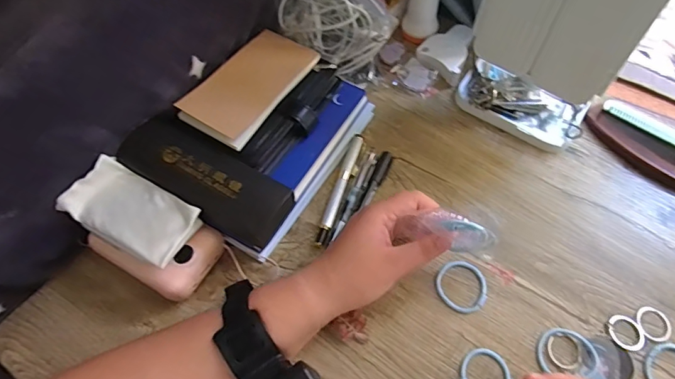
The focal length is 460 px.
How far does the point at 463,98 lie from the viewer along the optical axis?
528mm

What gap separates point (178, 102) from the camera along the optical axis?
17.36 inches

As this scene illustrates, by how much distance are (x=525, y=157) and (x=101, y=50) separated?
422mm

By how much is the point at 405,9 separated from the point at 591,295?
0.394m

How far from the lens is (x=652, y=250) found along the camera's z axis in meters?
0.441

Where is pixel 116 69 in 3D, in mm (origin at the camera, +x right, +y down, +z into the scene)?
(-183, -101, 396)

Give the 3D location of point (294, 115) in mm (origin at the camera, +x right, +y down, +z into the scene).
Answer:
(-42, -74, 460)

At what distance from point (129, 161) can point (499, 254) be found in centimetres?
36.2

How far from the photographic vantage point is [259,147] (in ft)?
1.464

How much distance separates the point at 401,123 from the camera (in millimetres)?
528

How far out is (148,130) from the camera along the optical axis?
44.4cm

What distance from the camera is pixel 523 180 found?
486 mm

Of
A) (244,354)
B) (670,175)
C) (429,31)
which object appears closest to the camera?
(244,354)

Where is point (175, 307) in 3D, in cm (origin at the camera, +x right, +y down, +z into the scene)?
(-14.4, 10.5, 43.3)

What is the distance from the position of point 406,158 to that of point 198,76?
23.0 centimetres

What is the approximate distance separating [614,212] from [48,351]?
0.551 m

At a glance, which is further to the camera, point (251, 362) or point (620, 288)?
point (620, 288)

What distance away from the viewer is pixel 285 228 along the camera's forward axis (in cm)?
46.1

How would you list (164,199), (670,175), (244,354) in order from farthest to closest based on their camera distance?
(670,175) > (164,199) > (244,354)

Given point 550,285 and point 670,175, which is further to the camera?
point 670,175

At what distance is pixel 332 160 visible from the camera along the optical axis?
48.9 cm

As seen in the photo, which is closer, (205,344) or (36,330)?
(205,344)

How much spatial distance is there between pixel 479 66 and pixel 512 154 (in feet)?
0.390
